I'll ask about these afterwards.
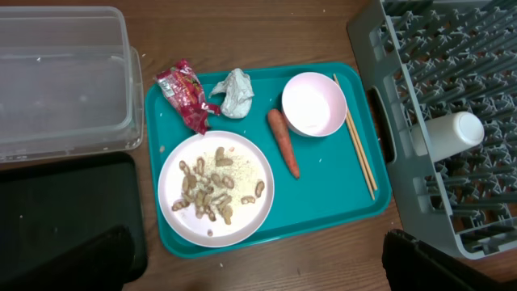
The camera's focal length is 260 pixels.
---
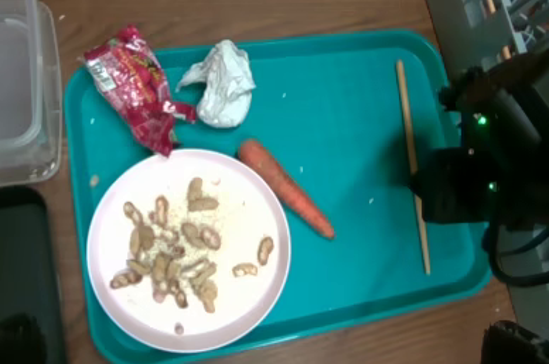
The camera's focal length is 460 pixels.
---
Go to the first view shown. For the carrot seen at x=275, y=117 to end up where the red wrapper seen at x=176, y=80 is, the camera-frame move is 16.7 centimetres left, 6.0 centimetres up and 2.3 centimetres back.
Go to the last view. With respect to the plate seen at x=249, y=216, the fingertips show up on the right side of the frame.
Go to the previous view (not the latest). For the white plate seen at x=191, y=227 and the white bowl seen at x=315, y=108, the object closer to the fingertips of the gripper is the white plate.
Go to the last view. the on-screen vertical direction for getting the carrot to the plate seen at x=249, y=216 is down
